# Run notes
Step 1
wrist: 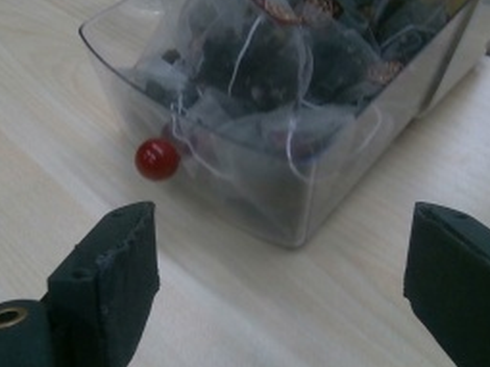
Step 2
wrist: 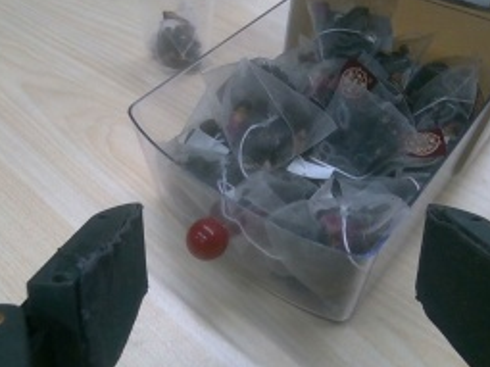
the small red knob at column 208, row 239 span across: 1.7 cm
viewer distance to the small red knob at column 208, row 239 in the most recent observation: 16.8 cm
